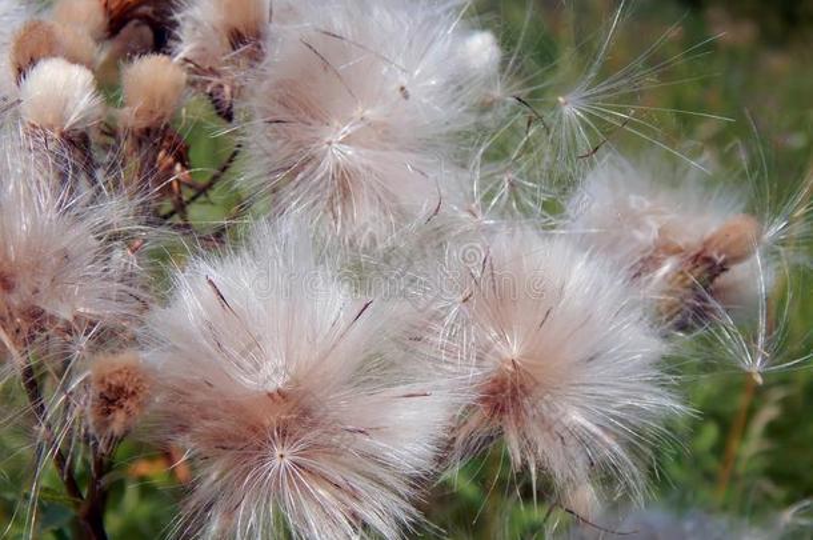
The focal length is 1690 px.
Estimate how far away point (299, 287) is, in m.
0.19
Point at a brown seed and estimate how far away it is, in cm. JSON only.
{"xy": [117, 394], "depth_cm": 18.5}
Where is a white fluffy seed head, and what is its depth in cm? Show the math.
Location: (295, 396)
Opposite edges: (191, 266), (401, 527)
Size in the image = sqrt((401 - 191)**2 + (527 - 266)**2) = 335 px
Physical size ~ 3.8 cm
Depth = focal length * physical size / size in the image = 1690 * 3.8 / 335 = 19.2 cm
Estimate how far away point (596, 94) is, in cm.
22.8
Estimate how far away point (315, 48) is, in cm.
21.6
